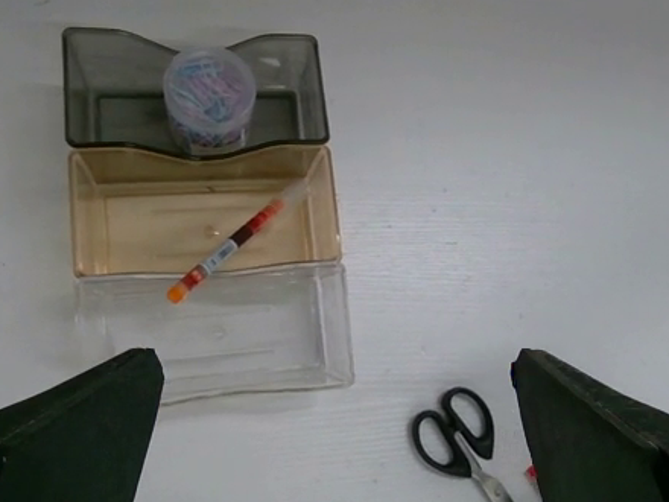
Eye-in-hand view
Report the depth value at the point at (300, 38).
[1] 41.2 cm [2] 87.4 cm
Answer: 1
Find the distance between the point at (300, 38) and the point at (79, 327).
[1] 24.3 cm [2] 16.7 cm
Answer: 1
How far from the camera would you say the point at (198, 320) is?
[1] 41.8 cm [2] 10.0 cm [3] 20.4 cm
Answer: 1
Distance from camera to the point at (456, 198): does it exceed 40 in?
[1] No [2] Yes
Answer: 1
